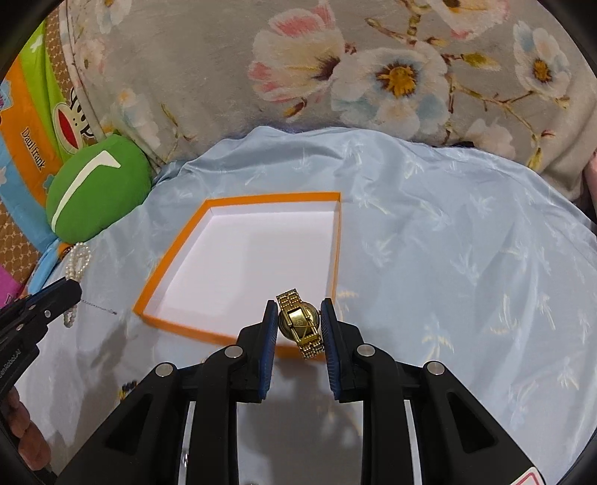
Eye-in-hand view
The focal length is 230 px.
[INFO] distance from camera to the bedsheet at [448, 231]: 244 millimetres
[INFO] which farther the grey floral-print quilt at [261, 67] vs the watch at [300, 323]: the grey floral-print quilt
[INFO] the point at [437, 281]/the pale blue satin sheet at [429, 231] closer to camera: the point at [437, 281]
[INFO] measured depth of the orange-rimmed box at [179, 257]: 281 millimetres
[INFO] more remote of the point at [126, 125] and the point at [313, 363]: the point at [126, 125]
